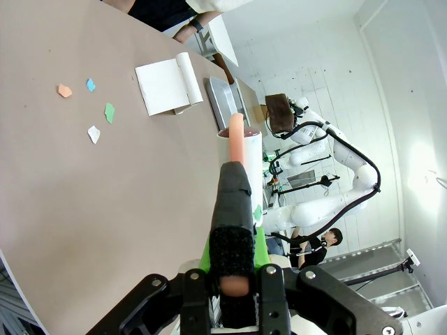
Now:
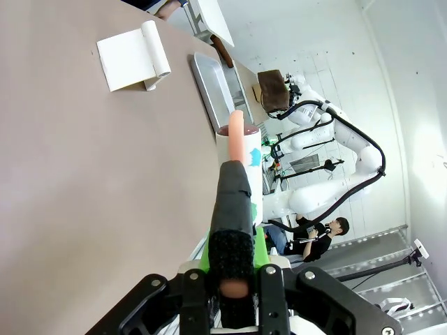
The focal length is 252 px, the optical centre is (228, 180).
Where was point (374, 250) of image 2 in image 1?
[367, 263]
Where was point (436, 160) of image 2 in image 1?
[430, 175]
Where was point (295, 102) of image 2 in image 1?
[297, 123]
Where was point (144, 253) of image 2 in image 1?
[178, 259]
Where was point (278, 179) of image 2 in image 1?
[276, 194]
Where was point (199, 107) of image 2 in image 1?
[214, 127]
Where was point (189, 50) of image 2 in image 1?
[205, 74]
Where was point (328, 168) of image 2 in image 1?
[324, 184]
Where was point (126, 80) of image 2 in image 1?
[163, 106]
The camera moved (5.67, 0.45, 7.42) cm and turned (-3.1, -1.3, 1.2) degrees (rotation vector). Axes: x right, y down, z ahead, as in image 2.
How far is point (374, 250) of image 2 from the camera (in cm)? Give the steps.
In image 1: (367, 263)
Lens distortion: too large to triangulate
Depth by eye: about 362.2 cm
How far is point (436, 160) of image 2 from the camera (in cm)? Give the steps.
In image 1: (430, 175)
Lens distortion: too large to triangulate
Depth by eye: about 225.0 cm
